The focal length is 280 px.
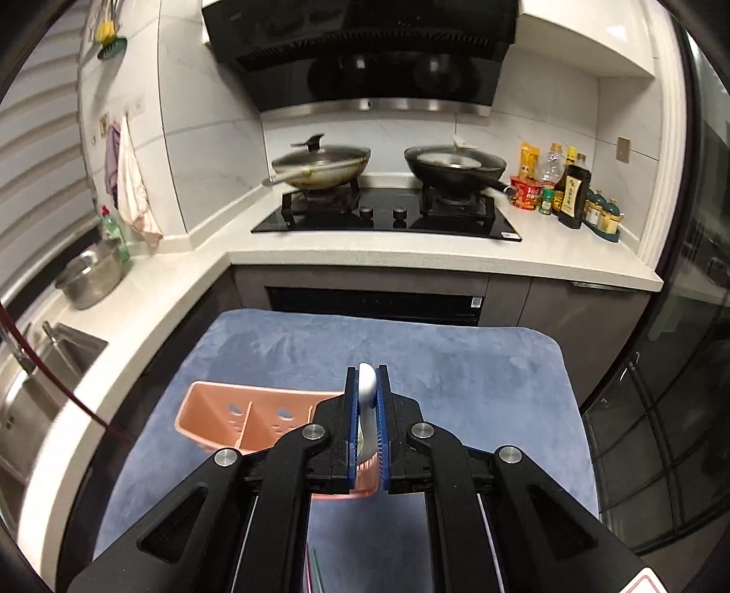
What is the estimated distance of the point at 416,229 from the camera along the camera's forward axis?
714 millimetres

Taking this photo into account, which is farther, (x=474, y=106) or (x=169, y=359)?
(x=474, y=106)

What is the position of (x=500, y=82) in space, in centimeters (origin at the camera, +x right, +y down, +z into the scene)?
(51.6, -86.4, 74.0)

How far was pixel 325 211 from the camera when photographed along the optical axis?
837mm

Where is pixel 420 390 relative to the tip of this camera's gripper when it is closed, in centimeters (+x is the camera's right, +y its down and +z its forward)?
(7.9, 8.8, 27.5)

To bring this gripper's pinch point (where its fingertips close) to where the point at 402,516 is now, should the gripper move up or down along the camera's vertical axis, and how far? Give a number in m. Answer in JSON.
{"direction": "down", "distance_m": 0.207}

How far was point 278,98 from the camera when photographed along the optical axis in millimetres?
825

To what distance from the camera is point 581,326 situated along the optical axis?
688 millimetres

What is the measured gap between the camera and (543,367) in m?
0.41

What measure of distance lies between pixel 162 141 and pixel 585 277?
1175 millimetres

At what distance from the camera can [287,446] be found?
6.7cm

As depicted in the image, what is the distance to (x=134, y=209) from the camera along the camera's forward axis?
1.845 feet

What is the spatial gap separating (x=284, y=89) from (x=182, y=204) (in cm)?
57.6

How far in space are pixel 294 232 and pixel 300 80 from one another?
0.60m

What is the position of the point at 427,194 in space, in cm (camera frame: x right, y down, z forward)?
(20.1, -37.1, 87.0)

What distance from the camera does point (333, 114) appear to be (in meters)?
0.93

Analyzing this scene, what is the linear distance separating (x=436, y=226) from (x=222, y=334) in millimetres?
592

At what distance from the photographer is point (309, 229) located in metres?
0.74

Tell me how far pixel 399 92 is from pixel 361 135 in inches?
9.73

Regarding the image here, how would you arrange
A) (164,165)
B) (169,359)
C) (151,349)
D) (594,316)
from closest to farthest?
(151,349), (169,359), (164,165), (594,316)

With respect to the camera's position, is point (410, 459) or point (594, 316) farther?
point (594, 316)

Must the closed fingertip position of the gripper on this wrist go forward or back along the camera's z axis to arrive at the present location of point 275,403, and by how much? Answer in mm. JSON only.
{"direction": "forward", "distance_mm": 128}

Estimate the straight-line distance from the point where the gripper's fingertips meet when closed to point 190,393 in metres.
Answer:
0.21

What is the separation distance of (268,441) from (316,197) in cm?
78.9

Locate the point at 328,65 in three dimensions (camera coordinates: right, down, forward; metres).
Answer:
(-0.130, -0.817, 0.689)

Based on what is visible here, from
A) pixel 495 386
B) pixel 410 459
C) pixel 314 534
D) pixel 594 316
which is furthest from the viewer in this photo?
pixel 594 316

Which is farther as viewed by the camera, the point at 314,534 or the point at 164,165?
the point at 164,165
